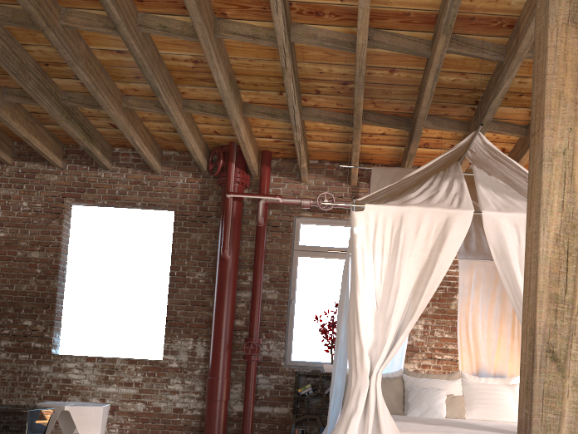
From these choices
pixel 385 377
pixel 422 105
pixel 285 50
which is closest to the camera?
pixel 285 50

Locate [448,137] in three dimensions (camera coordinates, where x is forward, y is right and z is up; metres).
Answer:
(7.87, 1.71, 0.85)

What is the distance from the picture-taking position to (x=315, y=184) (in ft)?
29.2

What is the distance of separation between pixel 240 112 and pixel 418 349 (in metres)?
3.41

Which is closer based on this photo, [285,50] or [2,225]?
[285,50]

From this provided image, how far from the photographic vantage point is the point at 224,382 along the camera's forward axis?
823cm

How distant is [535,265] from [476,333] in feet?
12.7

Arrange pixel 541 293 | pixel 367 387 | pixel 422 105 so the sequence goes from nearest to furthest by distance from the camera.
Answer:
pixel 541 293
pixel 367 387
pixel 422 105

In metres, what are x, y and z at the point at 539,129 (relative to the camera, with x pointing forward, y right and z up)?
(3.61, 1.24, 0.44)

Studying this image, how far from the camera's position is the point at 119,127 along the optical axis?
767 cm

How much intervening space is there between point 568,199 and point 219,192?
5.94 m

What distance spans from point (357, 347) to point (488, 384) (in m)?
2.49

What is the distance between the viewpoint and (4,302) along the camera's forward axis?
8.90 meters

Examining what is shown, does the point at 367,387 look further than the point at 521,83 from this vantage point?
No

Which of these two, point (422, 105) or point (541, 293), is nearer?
point (541, 293)

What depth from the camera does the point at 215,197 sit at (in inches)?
353

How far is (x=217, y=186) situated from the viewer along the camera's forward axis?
8.99m

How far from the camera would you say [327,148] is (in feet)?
28.0

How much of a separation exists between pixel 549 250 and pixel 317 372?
511cm

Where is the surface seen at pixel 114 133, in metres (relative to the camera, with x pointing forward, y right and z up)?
(8.68, -1.96, 0.92)

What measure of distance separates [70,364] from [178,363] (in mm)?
1262

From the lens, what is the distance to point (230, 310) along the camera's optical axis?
8.41m

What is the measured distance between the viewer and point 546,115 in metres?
3.53
